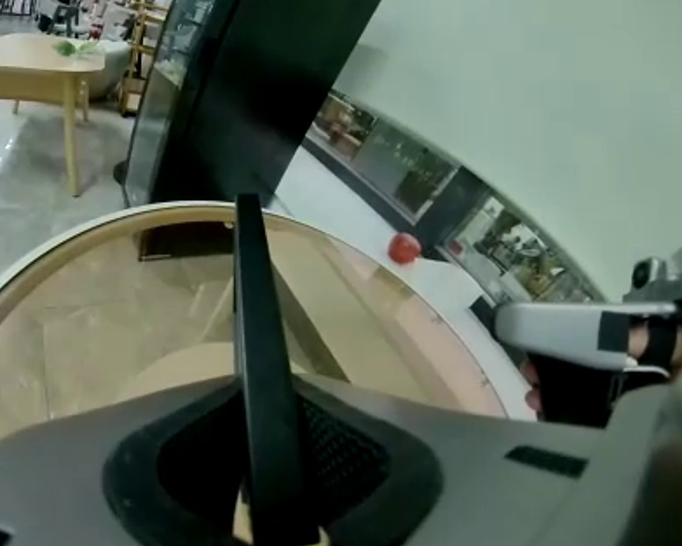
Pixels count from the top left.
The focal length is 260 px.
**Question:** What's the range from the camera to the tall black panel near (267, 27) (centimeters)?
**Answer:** 40.6 centimetres

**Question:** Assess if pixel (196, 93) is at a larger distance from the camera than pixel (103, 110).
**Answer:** nope

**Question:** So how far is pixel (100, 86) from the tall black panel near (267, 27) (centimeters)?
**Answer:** 168.5 centimetres

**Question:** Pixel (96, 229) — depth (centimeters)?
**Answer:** 17.1 centimetres

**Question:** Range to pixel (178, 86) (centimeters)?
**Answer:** 39.9 centimetres

